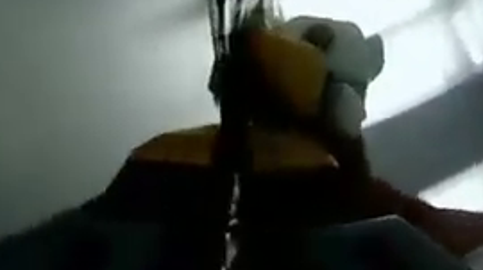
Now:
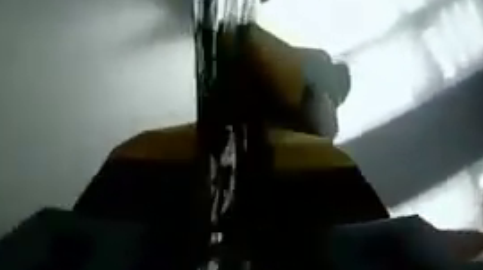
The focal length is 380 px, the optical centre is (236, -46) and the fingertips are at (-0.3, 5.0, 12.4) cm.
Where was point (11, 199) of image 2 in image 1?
[31, 183]
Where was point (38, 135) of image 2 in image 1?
[70, 115]
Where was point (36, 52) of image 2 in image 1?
[65, 34]
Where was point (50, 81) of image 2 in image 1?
[84, 61]
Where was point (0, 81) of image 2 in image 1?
[33, 62]
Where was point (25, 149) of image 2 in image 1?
[57, 130]
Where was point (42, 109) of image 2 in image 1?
[74, 90]
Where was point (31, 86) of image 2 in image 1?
[64, 67]
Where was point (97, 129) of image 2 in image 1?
[130, 109]
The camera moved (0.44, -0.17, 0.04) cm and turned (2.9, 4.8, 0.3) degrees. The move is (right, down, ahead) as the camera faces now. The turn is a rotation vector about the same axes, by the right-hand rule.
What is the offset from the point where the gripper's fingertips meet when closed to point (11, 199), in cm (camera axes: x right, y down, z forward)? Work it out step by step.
Same point in image 1: (31, 183)
Lens distortion: too large to triangulate
Depth by eye ≈ 17.0 cm
Right of the camera ≈ -14.1 cm
Down from the camera ≈ 15.4 cm
Offset = (right, down, depth) - fingertips = (-14.1, 15.4, 17.0) - (-0.3, 5.0, 12.4) = (-13.8, 10.4, 4.6) cm
Is that point where the fingertips would close? no
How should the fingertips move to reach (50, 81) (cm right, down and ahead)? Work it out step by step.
Same point in image 1: (84, 61)
Lens distortion: too large to triangulate
Depth by eye ≈ 28.6 cm
Right of the camera ≈ -16.0 cm
Down from the camera ≈ 10.9 cm
Offset = (right, down, depth) - fingertips = (-16.0, 10.9, 28.6) - (-0.3, 5.0, 12.4) = (-15.7, 5.9, 16.2) cm
Is that point where the fingertips would close? no
